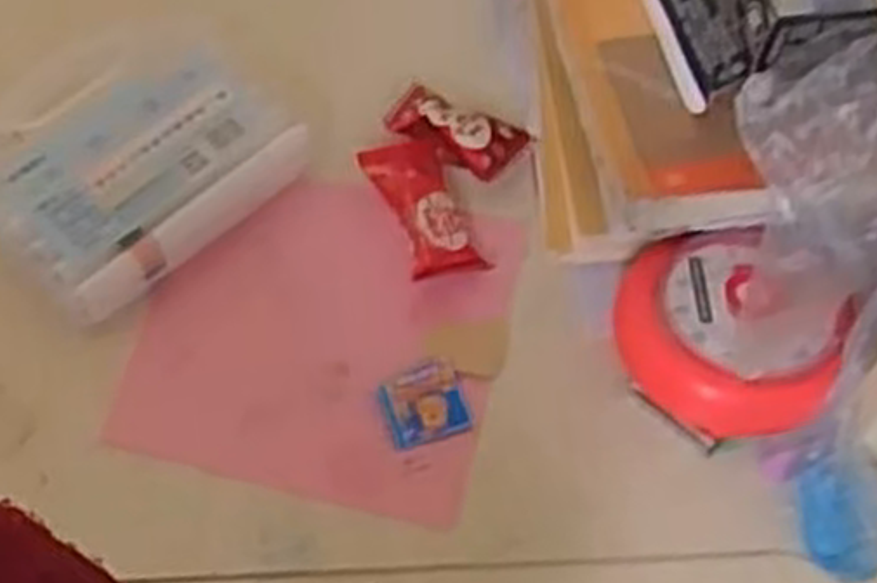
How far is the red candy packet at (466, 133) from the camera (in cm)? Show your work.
Endpoints: (397, 102), (515, 161)
Physical size ≈ 6.0 cm
Size in the image = sqrt((515 - 397)^2 + (161 - 102)^2) = 132 px
Focal length ≈ 1360 px
Distance from the camera = focal length * physical size / size in the image = 1360 * 6.0 / 132 = 61.8 cm
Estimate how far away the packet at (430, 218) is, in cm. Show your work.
Endpoints: (389, 140), (455, 274)
Physical size ≈ 6.5 cm
Size in the image = sqrt((455 - 389)^2 + (274 - 140)^2) = 149 px
Distance from the camera = focal length * physical size / size in the image = 1360 * 6.5 / 149 = 59.3 cm
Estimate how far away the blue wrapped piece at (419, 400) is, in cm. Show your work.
Endpoints: (377, 405), (470, 377)
Physical size ≈ 4.0 cm
Size in the image = sqrt((470 - 377)^2 + (405 - 377)^2) = 97 px
Distance from the camera = focal length * physical size / size in the image = 1360 * 4.0 / 97 = 56.1 cm
